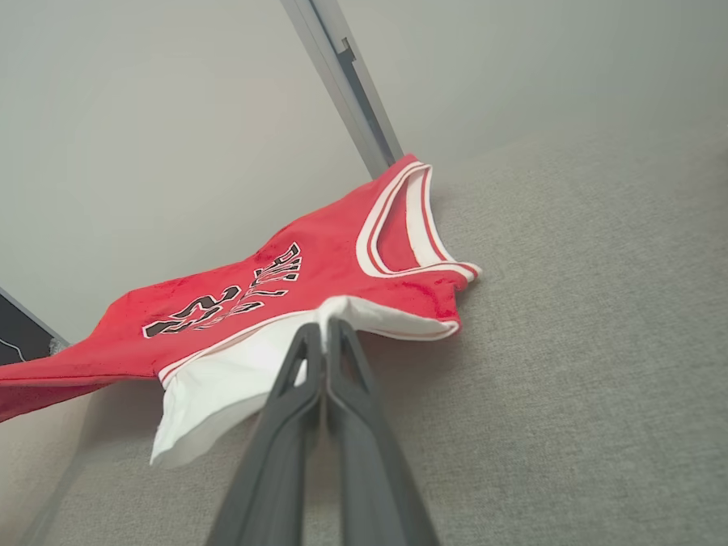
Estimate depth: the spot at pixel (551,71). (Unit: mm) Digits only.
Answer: 667
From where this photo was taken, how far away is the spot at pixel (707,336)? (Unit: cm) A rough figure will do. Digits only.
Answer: 18
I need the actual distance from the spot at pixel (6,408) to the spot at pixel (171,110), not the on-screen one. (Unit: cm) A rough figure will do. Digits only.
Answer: 59
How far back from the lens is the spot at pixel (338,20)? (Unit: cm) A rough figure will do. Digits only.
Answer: 63
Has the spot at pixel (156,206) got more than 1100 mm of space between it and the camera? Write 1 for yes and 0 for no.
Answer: 0
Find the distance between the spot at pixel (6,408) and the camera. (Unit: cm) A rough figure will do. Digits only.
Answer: 26
